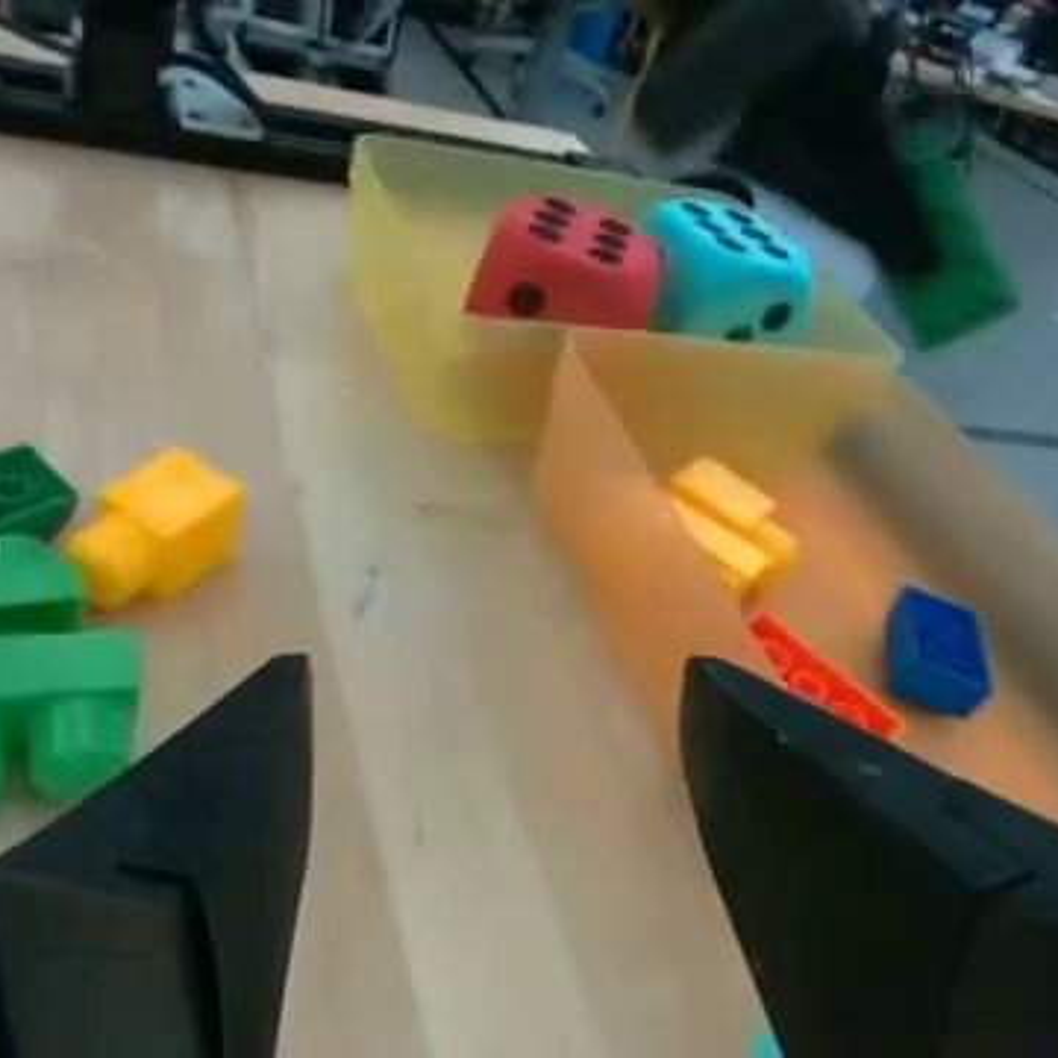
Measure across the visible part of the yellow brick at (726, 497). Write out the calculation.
Actual size ≈ 3.8 cm
Endpoints: (684, 471), (763, 521)
Size in pixels = √((763 − 684)² + (521 − 471)²) = 93 px
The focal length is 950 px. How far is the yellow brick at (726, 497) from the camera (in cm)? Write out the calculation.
Distance = focal length × actual size ÷ size in pixels = 950 × 3.8 ÷ 93 = 38.8 cm
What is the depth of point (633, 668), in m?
0.34
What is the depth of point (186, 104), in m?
0.57
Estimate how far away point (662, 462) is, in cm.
45.1
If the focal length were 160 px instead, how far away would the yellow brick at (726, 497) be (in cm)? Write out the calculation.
Distance = focal length × actual size ÷ size in pixels = 160 × 3.8 ÷ 93 = 6.5 cm
